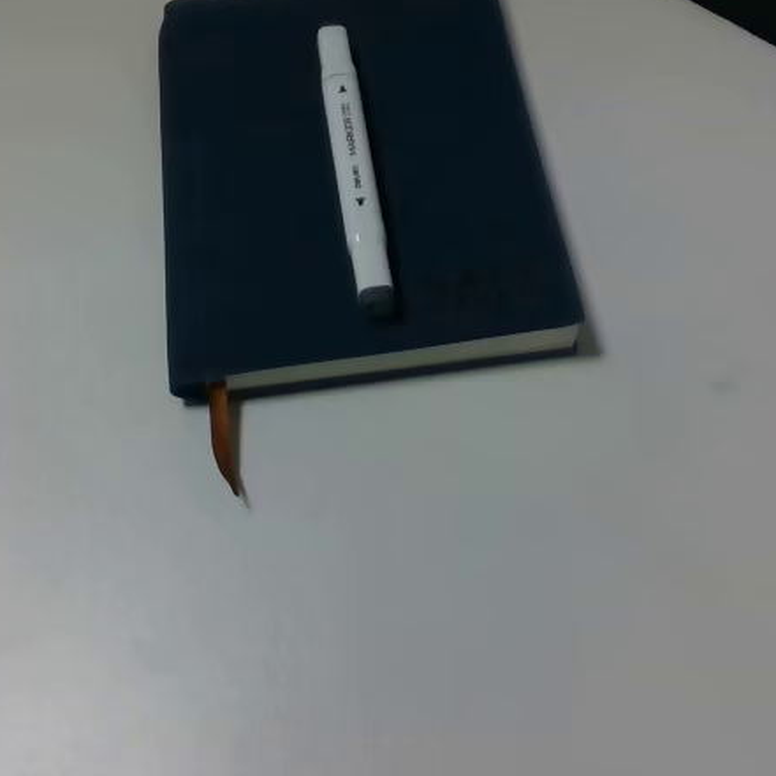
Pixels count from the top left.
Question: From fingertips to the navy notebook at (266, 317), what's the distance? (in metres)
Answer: 0.285 metres.

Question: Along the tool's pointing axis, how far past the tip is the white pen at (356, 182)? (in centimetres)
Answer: 31.0 centimetres.

